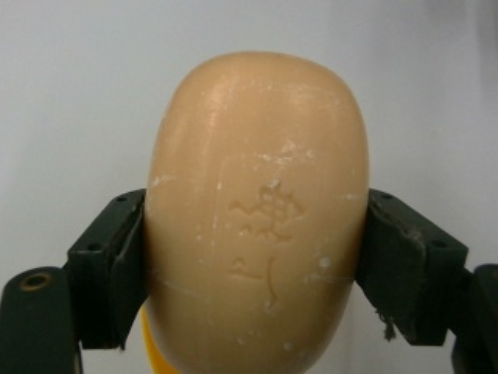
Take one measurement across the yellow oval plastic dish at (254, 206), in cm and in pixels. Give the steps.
True size ≈ 5.5 cm
Edge pixels: (145, 212), (364, 212)
Apparent size = 364 − 145 = 219 px
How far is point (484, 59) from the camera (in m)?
0.224
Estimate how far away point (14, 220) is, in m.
0.209
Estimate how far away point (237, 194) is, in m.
0.074
